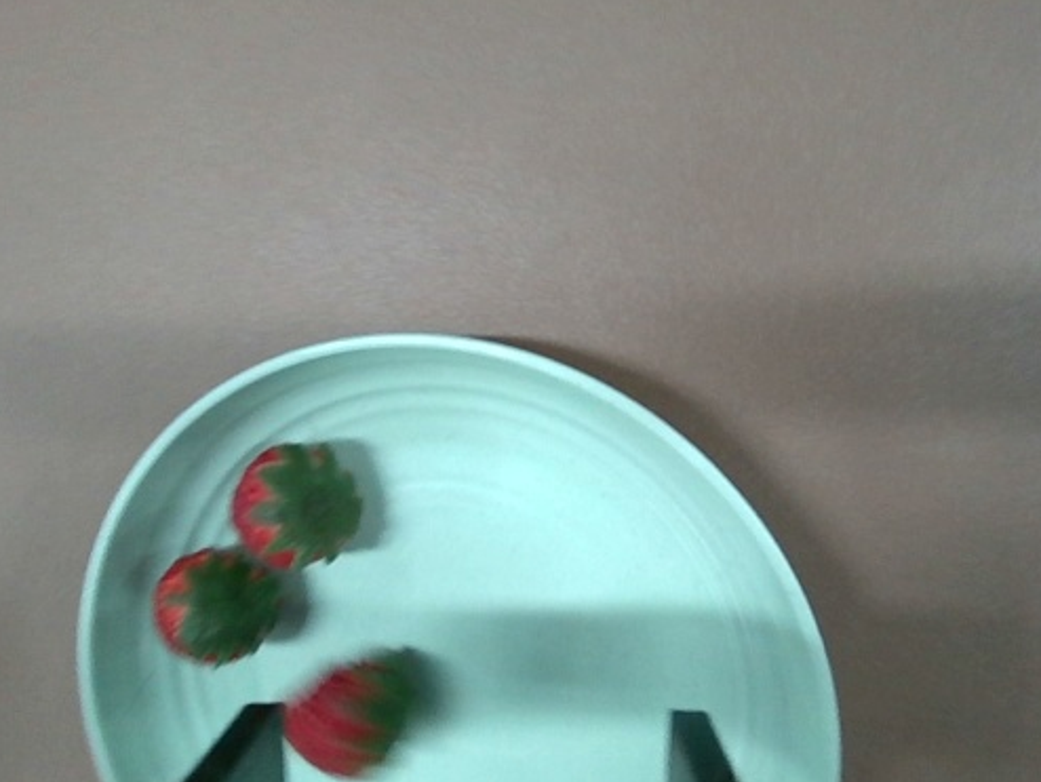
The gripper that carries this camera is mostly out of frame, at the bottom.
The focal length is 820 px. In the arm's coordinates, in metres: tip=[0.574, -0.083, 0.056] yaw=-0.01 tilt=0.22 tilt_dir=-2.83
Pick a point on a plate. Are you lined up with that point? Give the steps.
Plate: pixel (690, 580)
Spot straight below the gripper: (530, 663)
Error right in the image ~ 0.041 m
Error up in the image ~ 0.026 m
Image right, in the arm's axes = (cos(yaw), sin(yaw)) = (cos(-0.01), sin(-0.01)) = (1.000, -0.010)
Image up, in the arm's axes = (-sin(yaw), cos(yaw)) = (0.010, 1.000)
Move = error right * image right + error up * image up = 0.041 * (1.000, -0.010) + 0.026 * (0.010, 1.000) = (0.041, 0.026) m
Goal = tip + move = (0.574, -0.083) + (0.041, 0.026) = (0.615, -0.057) m
Distance to move = sqrt(0.041**2 + 0.026**2) = 0.049 m
Lined up (within 0.02 m)? 0.049 >= 0.02, so no
